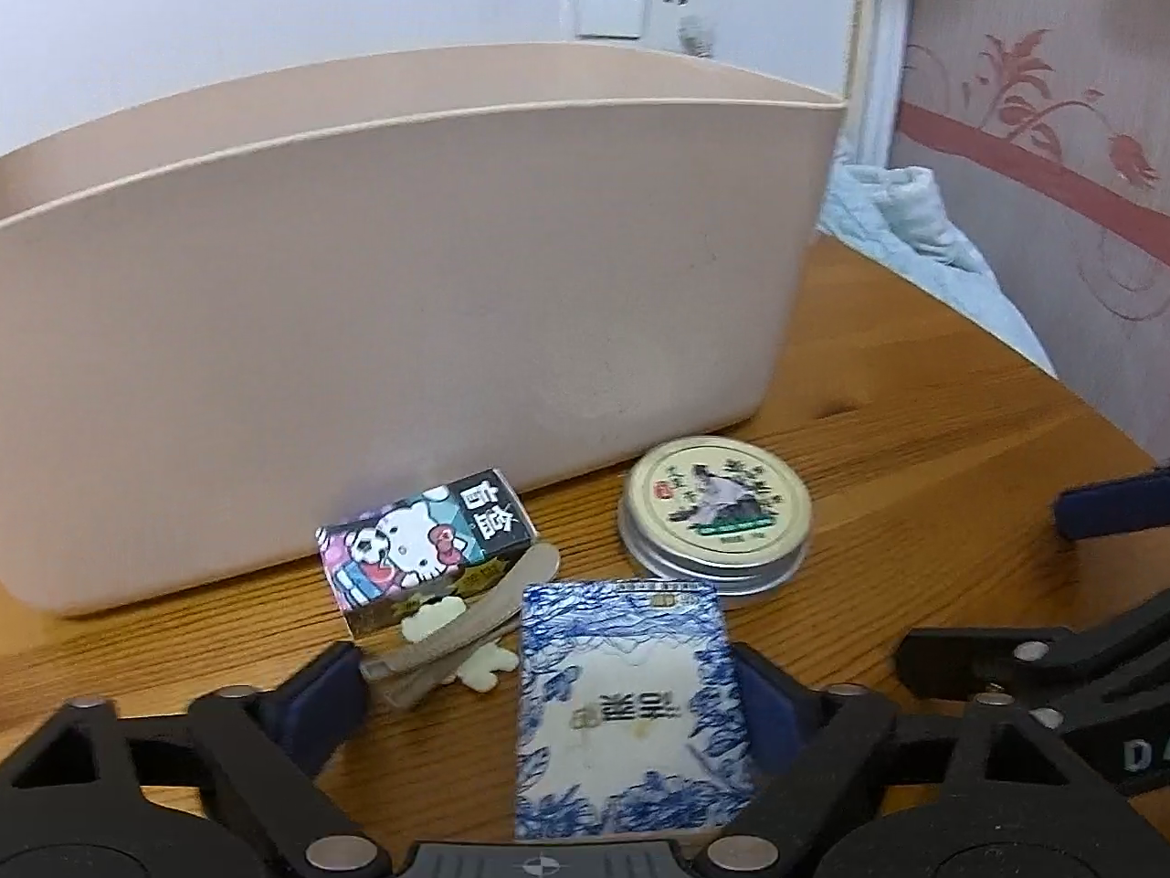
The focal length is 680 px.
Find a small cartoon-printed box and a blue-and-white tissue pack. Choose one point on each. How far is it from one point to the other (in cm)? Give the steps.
Small cartoon-printed box: at (450, 539), depth ≈ 16.4 cm
Blue-and-white tissue pack: at (633, 733), depth ≈ 12.3 cm
Gap in the image plane ≈ 5.2 cm
Depth gap = 16.4 − 12.3 = 4.1 cm
Distance = √(gap in the image plane² + depth gap²) = √(5.2² + 4.1²) = 6.6 cm
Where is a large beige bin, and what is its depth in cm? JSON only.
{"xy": [206, 324], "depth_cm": 12.1}
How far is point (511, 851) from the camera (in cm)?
6.2
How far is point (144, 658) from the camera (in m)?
0.161
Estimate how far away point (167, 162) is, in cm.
24.7
